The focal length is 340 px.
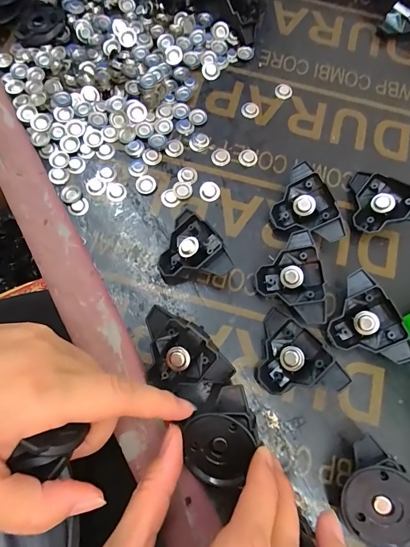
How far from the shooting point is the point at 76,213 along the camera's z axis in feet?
0.794

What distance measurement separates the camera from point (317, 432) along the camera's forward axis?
0.218 meters

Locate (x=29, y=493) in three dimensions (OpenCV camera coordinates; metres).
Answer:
(-0.075, 0.094, 0.151)

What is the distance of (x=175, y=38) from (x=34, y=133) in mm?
139

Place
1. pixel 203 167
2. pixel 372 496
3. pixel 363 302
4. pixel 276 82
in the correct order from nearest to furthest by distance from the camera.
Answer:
pixel 372 496 < pixel 363 302 < pixel 203 167 < pixel 276 82

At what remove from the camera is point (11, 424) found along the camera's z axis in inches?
5.55

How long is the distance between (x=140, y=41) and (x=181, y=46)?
0.111 feet

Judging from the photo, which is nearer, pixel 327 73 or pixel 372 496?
pixel 372 496

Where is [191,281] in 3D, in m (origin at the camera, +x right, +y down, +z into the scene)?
(-0.010, 0.005, 0.239)

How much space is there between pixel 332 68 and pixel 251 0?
0.093 metres

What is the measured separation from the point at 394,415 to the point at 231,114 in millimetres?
245

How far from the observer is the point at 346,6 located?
0.309 meters

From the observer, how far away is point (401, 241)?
253 millimetres

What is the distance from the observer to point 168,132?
0.262 m

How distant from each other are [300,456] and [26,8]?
387 mm

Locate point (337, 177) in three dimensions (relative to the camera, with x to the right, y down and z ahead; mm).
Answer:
(102, -75, 265)

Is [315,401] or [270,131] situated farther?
[270,131]

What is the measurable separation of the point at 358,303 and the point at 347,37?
0.786 feet

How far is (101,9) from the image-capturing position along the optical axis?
282 millimetres

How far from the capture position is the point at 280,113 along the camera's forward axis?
275 mm

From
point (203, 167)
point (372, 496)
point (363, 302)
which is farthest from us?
point (203, 167)

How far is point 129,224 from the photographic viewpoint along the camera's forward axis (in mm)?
243

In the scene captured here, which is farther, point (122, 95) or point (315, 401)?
point (122, 95)
